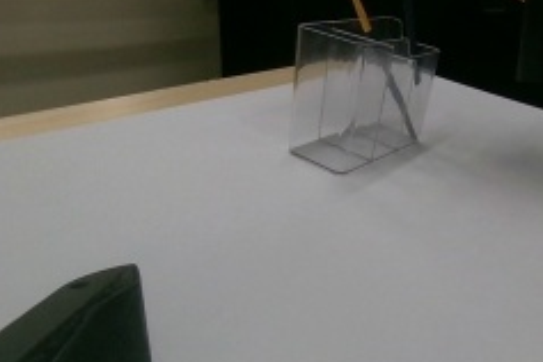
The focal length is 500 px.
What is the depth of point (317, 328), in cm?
24.5
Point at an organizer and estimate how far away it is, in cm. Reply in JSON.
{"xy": [356, 101], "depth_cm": 36.4}
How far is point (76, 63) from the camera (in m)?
1.500
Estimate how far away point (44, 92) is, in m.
1.460
